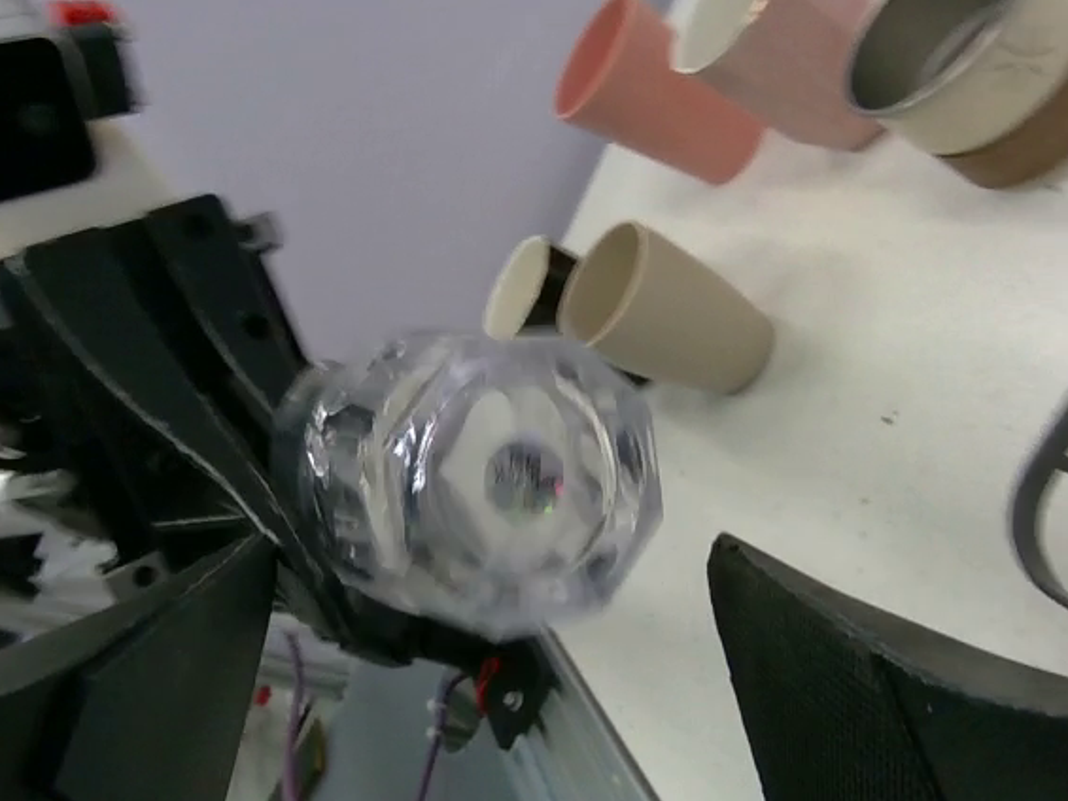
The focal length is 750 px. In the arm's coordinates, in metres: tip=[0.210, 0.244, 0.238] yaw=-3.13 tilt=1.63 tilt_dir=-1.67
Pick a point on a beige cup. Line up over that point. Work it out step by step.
Beige cup: pixel (660, 308)
Going straight down, the gripper lands at: (488, 531)
Offset right in the picture ≈ -0.039 m (as if seen from straight overhead; perspective puts the point's pixel right of the landing spot)
Offset up in the picture ≈ 0.230 m
Picture right, in the arm's axes = (cos(yaw), sin(yaw)) = (cos(-3.13), sin(-3.13)) = (-1.000, -0.012)
Picture up, in the arm's axes = (-sin(yaw), cos(yaw)) = (0.012, -1.000)
Move = offset right × picture right + offset up × picture up = -0.039 × (-1.000, -0.012) + 0.230 × (0.012, -1.000) = (0.042, -0.230) m
Goal = tip + move = (0.210, 0.244) + (0.042, -0.230) = (0.252, 0.014) m
Length of the move = √(0.042² + (-0.230)²) = 0.234 m
Lined up before the move (within 0.02 m)? 0.234 ≥ 0.02, so no
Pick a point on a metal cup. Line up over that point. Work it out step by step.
Metal cup: pixel (963, 63)
Going straight down, the gripper lands at: (488, 531)
Offset right in the picture ≈ 0.115 m
Offset up in the picture ≈ 0.190 m
Picture right, in the arm's axes = (cos(yaw), sin(yaw)) = (cos(-3.13), sin(-3.13)) = (-1.000, -0.012)
Picture up, in the arm's axes = (-sin(yaw), cos(yaw)) = (0.012, -1.000)
Move = offset right × picture right + offset up × picture up = 0.115 × (-1.000, -0.012) + 0.190 × (0.012, -1.000) = (-0.113, -0.191) m
Goal = tip + move = (0.210, 0.244) + (-0.113, -0.191) = (0.097, 0.053) m
Length of the move = √((-0.113)² + (-0.191)²) = 0.222 m
Lined up before the move (within 0.02 m)? 0.222 ≥ 0.02, so no
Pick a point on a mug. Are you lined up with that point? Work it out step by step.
Mug: pixel (528, 289)
Going straight down, the gripper lands at: (488, 531)
Offset right in the picture ≈ -0.112 m (as if seen from straight overhead; perspective puts the point's pixel right of the landing spot)
Offset up in the picture ≈ 0.327 m
Picture right, in the arm's axes = (cos(yaw), sin(yaw)) = (cos(-3.13), sin(-3.13)) = (-1.000, -0.012)
Picture up, in the arm's axes = (-sin(yaw), cos(yaw)) = (0.012, -1.000)
Move = offset right × picture right + offset up × picture up = -0.112 × (-1.000, -0.012) + 0.327 × (0.012, -1.000) = (0.116, -0.326) m
Goal = tip + move = (0.210, 0.244) + (0.116, -0.326) = (0.326, -0.082) m
Length of the move = √(0.116² + (-0.326)²) = 0.346 m
Lined up (within 0.02 m)? 0.346 ≥ 0.02, so no
